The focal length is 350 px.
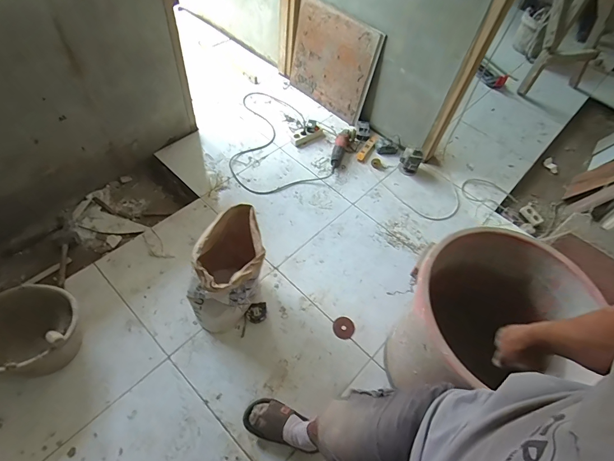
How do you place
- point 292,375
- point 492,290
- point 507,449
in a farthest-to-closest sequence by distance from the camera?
point 292,375 → point 492,290 → point 507,449

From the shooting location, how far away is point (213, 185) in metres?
1.719

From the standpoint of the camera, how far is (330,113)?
215.7 cm

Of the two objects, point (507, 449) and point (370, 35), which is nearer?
point (507, 449)

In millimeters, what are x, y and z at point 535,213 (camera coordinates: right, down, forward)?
(1152, -86, 1782)

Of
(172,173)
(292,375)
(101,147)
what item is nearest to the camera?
(292,375)

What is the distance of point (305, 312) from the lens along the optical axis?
1.360 meters

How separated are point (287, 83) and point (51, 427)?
206.0cm

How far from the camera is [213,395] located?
3.816ft

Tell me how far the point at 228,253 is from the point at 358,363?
2.000ft

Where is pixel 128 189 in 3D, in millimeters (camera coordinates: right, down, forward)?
(-890, -202, 1755)

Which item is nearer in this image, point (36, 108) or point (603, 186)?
point (36, 108)

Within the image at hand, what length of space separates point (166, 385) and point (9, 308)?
51.8 centimetres

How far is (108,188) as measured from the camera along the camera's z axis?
1693mm

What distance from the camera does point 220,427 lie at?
1.116m

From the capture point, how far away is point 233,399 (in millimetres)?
1164

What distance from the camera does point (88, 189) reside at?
1.632 m

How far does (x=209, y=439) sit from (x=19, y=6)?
4.918 ft

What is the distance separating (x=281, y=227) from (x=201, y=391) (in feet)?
2.378

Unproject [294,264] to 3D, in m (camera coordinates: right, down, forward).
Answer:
(-0.053, 0.145, 1.485)

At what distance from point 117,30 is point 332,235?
1187 millimetres

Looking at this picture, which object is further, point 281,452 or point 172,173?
point 172,173

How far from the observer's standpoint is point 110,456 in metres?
1.046
